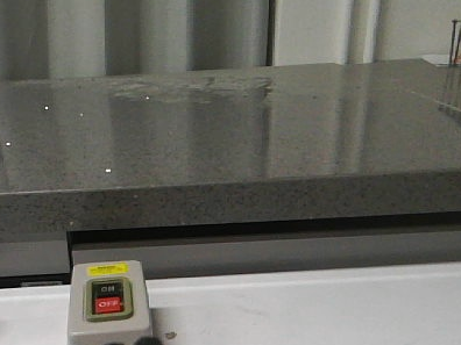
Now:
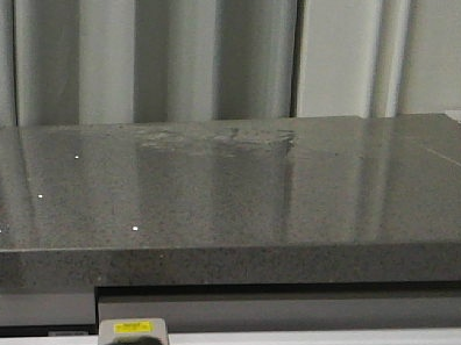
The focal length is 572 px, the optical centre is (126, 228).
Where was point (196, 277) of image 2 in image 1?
[172, 218]
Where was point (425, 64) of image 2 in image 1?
[402, 7]
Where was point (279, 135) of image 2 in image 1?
[256, 82]
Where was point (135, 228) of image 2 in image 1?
[108, 170]
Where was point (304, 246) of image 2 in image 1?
[283, 182]
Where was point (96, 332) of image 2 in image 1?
[70, 281]
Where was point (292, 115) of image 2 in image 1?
[269, 64]
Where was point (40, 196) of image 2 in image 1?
[7, 144]
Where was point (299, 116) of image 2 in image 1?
[276, 65]
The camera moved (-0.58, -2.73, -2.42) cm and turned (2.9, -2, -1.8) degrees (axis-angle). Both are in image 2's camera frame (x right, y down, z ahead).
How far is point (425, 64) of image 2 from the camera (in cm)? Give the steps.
Match in image 1: (402, 7)
Lens distortion: small
Corrected for the turn = (402, 7) rotated by (-2.9, 2, 1.8) degrees = (428, 45)
Disparity in y = 45 - 64 = -19 px
Pixels from centre = 45 - 228 = -183 px
Depth = (focal length × move down - pixels from centre × move ahead) / disparity = (572 × (-2.73) - (-183) × (-2.42)) / (-19) = (-1561.56 - 442.86) / (-19) = -2004.42 / (-19) = 105.5 cm
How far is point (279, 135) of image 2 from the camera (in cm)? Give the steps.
Match in image 1: (256, 82)
Lens distortion: small
Corrected for the turn = (256, 82) rotated by (-2.9, 2, 1.8) degrees = (280, 116)
Disparity in y = 116 - 135 = -19 px
Pixels from centre = 116 - 228 = -112 px
Depth = (focal length × move down - pixels from centre × move ahead) / disparity = (572 × (-2.73) - (-112) × (-2.42)) / (-19) = (-1561.56 - 271.04) / (-19) = -1832.6 / (-19) = 96.5 cm
